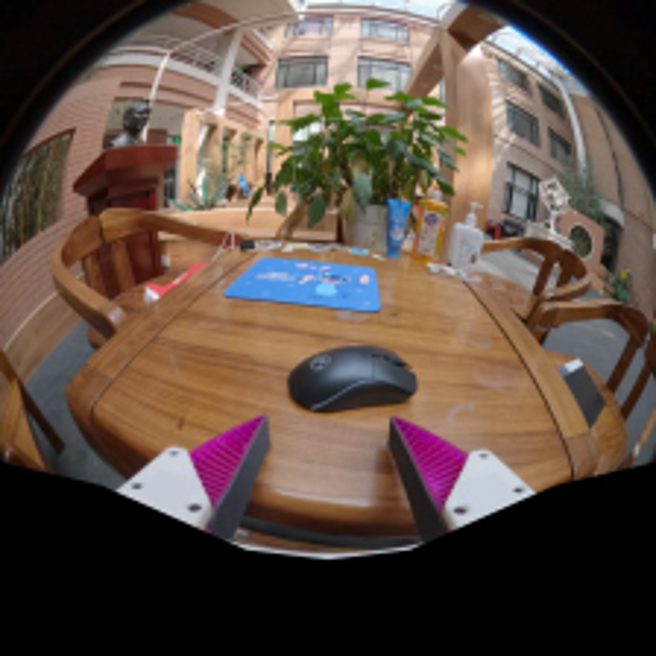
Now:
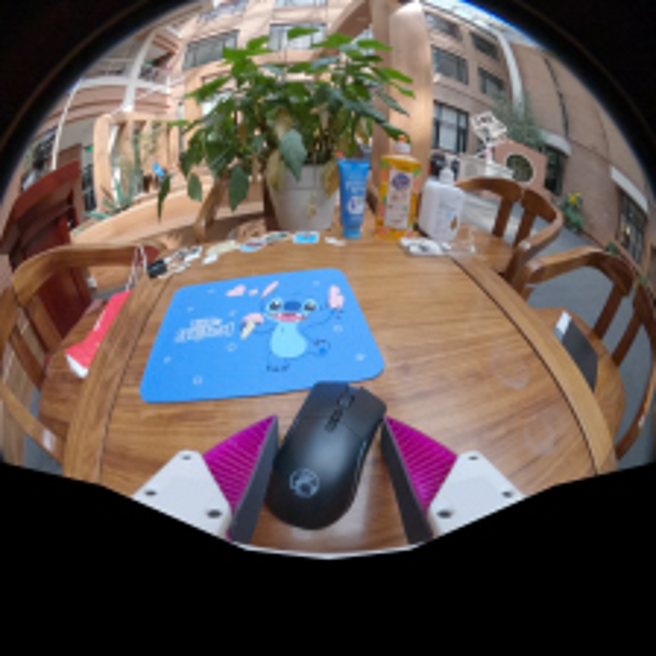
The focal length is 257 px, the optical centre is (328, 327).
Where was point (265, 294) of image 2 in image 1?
[319, 270]
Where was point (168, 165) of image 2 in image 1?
[253, 181]
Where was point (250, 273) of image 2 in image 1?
[313, 260]
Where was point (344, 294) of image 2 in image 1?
[371, 279]
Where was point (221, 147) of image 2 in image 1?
[307, 175]
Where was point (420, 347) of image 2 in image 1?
[408, 309]
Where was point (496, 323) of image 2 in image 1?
[477, 315]
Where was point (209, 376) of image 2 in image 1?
[273, 292]
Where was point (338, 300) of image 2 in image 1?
[365, 280]
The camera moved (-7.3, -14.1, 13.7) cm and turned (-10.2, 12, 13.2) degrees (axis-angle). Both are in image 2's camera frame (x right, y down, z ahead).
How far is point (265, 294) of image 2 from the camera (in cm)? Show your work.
Same point in image 1: (319, 270)
Lens distortion: small
With the camera's turn undone = (319, 270) rotated by (10.2, -12, -13.2) degrees = (242, 227)
Parallax in y = 227 - 294 = -67 px
Pixels from centre = 227 - 327 = -100 px
Depth = (focal length * move down - pixels from centre * move ahead) / parallax = (257 * (-14.1) - (-100) * 13.7) / (-67) = (-3623.7 - (-1370)) / (-67) = -2253.7 / (-67) = 33.6 cm
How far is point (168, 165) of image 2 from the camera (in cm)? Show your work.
Same point in image 1: (253, 181)
Lens distortion: too large to triangulate
Depth by eye ~ 429.8 cm
